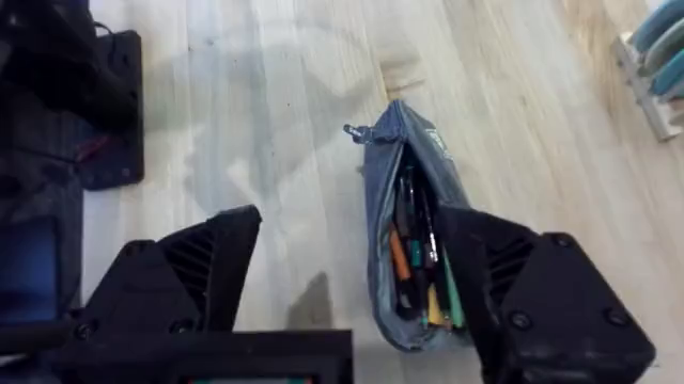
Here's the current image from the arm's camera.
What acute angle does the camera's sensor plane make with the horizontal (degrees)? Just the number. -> 17
